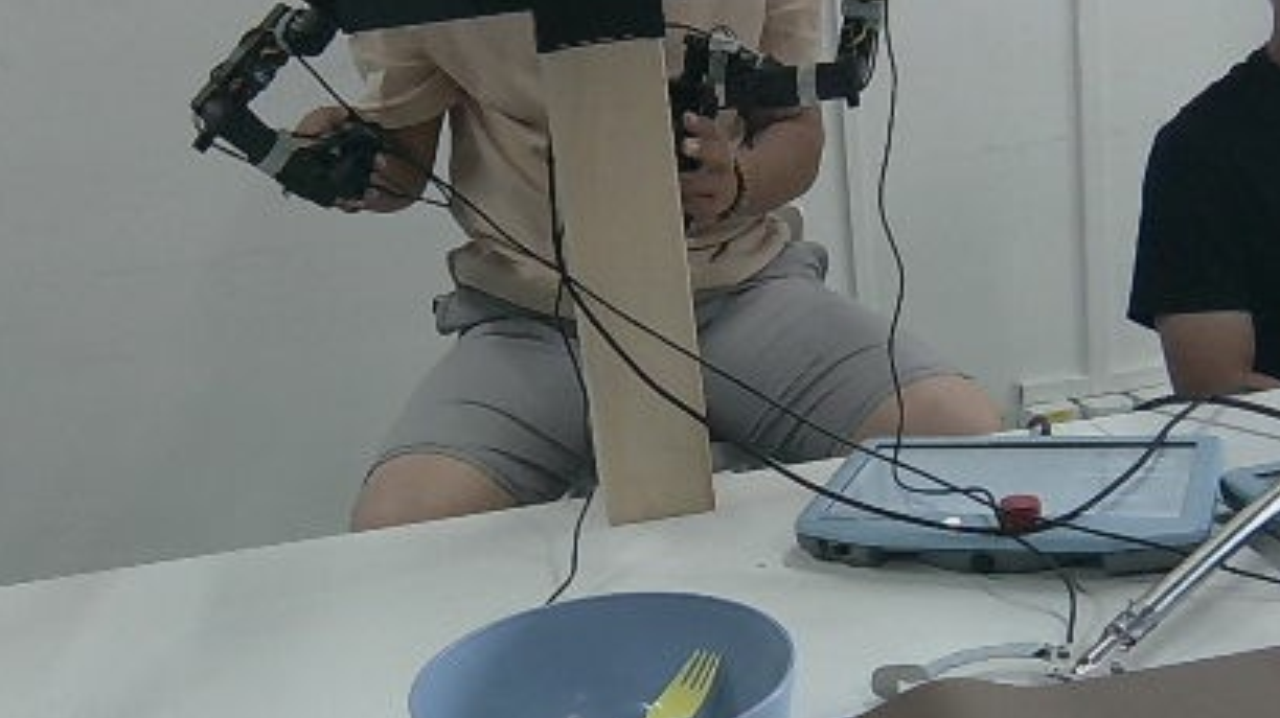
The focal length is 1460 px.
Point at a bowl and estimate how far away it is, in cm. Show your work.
Pixel: (544, 691)
Edges: (413, 709), (793, 644)
Apparent span = sqrt((793 - 413)^2 + (709 - 644)^2) = 386 px
Actual span: about 19.5 cm
Depth = focal length * actual span / apparent span = 1460 * 19.5 / 386 = 73.8 cm
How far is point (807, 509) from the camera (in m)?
1.122
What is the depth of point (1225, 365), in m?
1.554
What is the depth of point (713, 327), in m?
1.569
